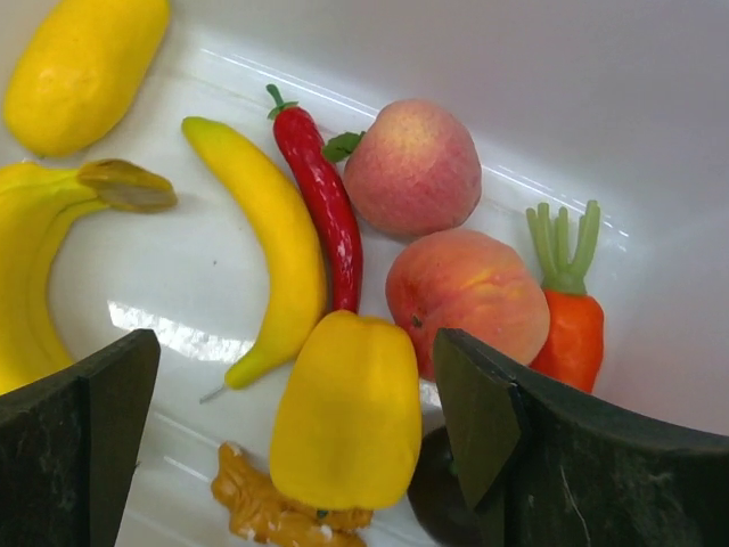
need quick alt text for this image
Dark gripper fingers over assorted fruit and vegetables in a white container.
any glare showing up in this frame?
Yes, there are bright reflections on the white surface and some highlights on the shiny items.
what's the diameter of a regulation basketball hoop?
A regulation basketball hoop is 18 inches across, about 45.7 cm.
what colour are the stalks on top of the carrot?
Light green
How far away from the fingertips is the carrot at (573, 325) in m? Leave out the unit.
0.165
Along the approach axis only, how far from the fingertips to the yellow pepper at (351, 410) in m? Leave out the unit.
0.010
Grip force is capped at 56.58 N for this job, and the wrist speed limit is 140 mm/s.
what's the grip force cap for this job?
The grip force is capped at 56.58 N.
